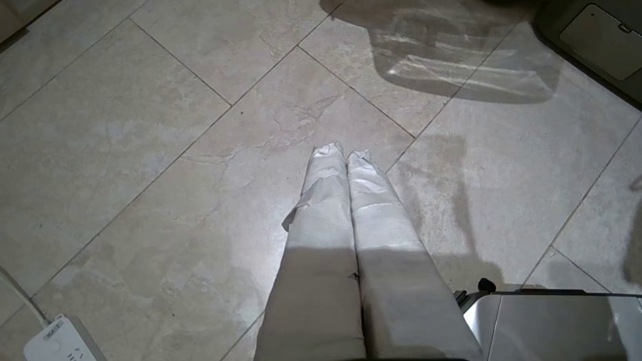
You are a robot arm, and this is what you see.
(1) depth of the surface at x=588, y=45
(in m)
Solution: 0.879 m
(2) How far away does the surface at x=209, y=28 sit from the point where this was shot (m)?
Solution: 0.916 m
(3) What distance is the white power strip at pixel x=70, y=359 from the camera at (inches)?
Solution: 27.3 in
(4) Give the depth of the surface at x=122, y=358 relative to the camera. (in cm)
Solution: 70.7 cm
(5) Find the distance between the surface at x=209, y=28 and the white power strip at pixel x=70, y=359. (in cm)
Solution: 72.0 cm
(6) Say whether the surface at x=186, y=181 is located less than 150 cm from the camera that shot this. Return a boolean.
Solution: true
